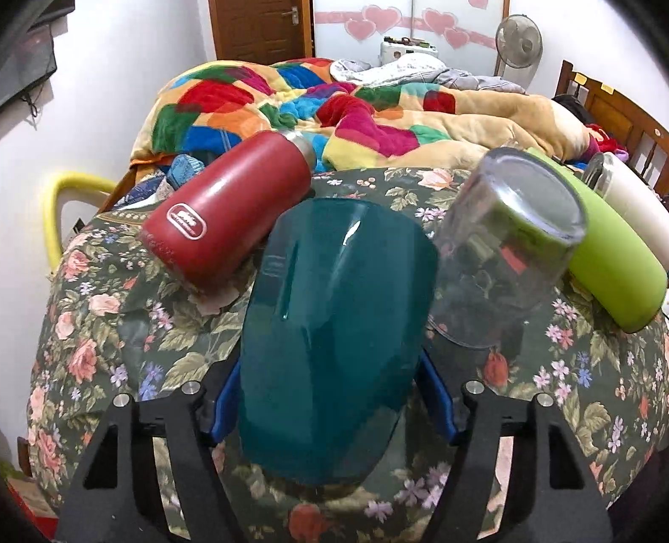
Q1. Estimate the camera's range to the spot at pixel (414, 440).
A1. 9.6 centimeters

Q2. How much farther than the spot at pixel (444, 181) is the spot at pixel (442, 96) from the camera?
A2. 29.4 centimeters

Q3. Report the depth value at the spot at pixel (373, 338).
A3. 6.7 centimeters

